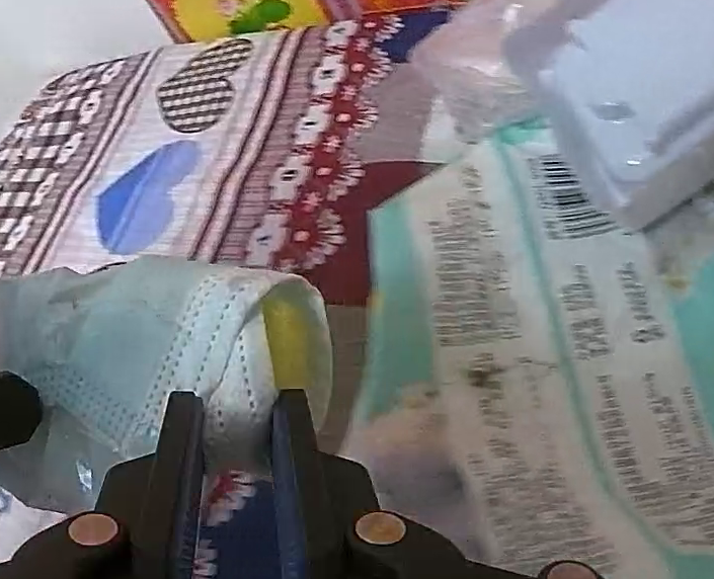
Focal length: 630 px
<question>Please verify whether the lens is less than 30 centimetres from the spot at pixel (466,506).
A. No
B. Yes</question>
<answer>B.</answer>
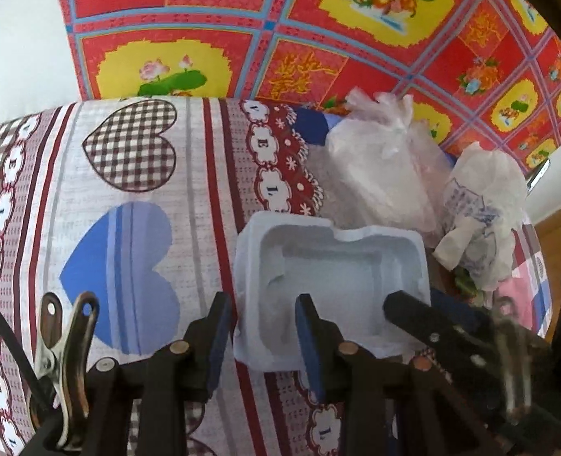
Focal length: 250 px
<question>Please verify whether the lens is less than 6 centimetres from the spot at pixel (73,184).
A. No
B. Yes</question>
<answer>A.</answer>
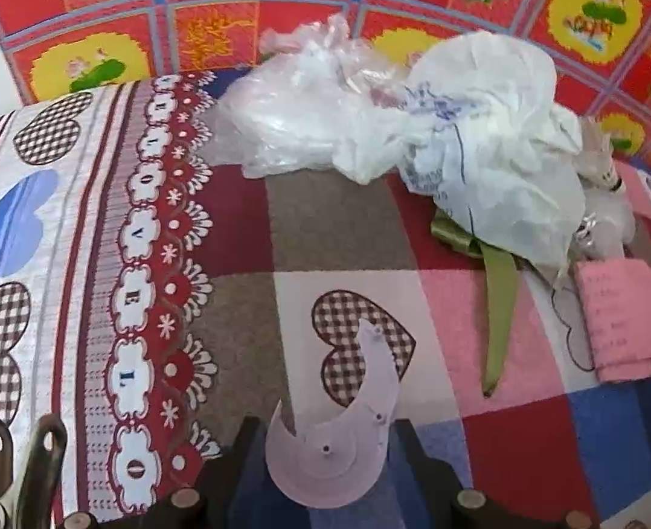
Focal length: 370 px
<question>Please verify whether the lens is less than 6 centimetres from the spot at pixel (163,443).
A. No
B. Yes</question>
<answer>A.</answer>
